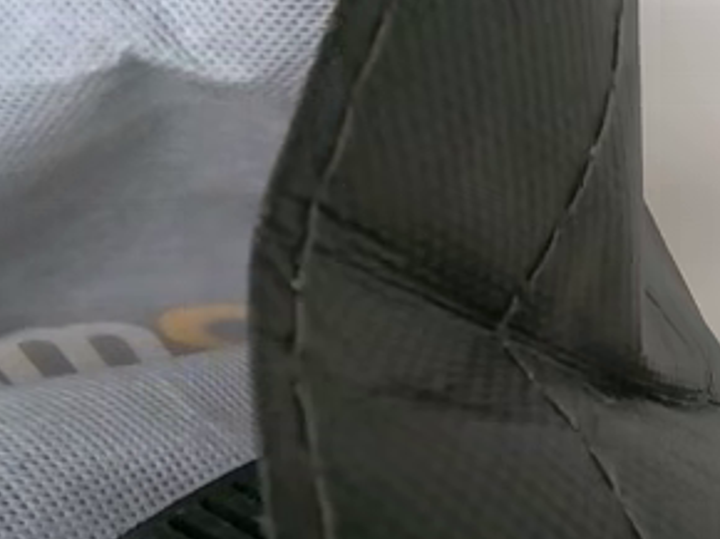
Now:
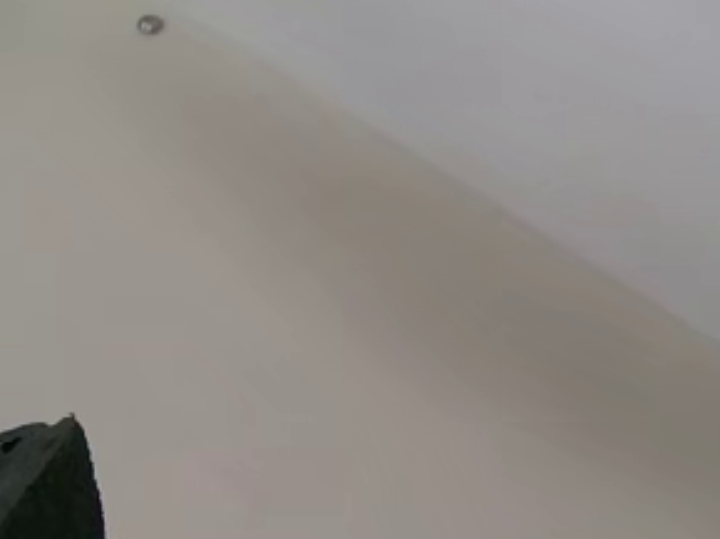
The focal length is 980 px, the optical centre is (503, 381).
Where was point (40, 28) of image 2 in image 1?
out of view
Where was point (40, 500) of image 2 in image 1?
on the gripper
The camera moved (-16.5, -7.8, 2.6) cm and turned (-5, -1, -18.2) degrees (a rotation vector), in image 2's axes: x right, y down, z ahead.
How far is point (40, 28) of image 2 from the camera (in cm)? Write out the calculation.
Same point in image 1: out of view, so can't triangulate
Depth: about 55.4 cm
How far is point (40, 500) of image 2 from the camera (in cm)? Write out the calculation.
Same point in image 1: it moves with the camera, so can't triangulate
Depth: about 10.0 cm
